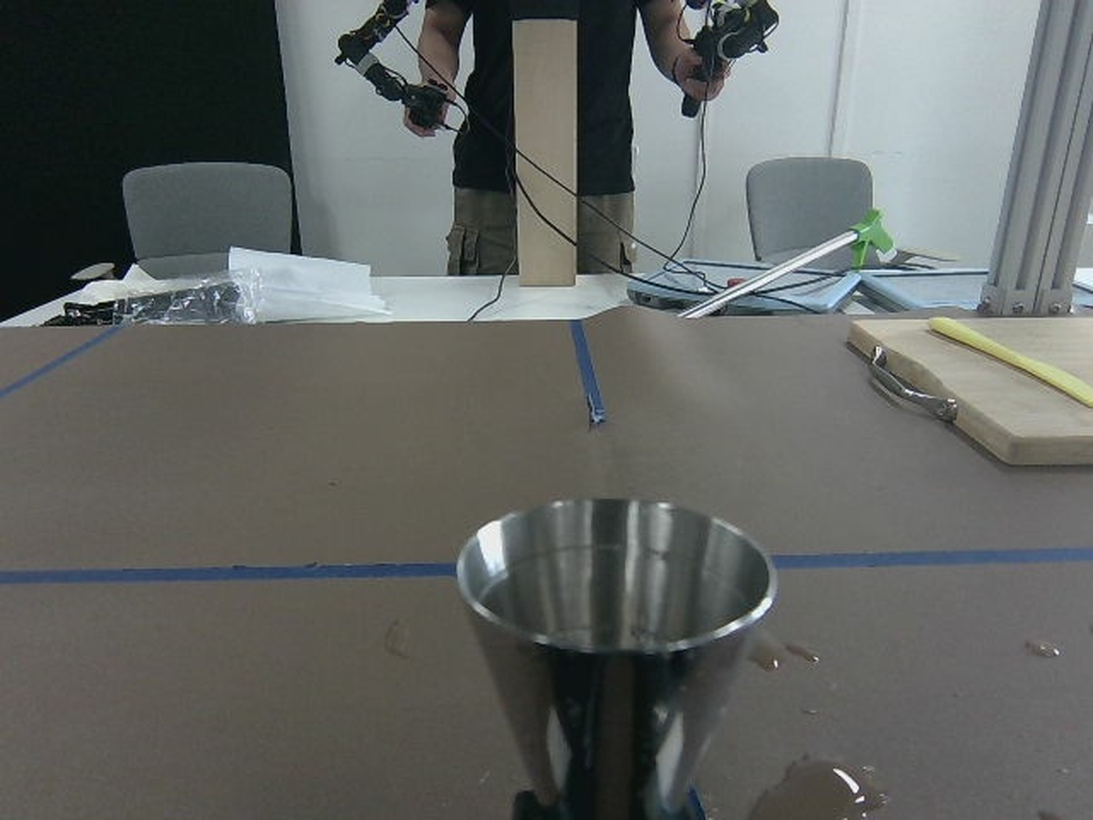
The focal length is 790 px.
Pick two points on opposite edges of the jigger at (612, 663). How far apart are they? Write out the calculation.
Physical size: about 6.1 cm
Endpoints: (497, 691), (759, 629)
Size in pixels = sqrt((759 - 497)^2 + (691 - 629)^2) = 269 px
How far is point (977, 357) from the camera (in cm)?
54.0
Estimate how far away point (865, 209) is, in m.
2.313
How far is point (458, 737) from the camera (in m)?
0.250
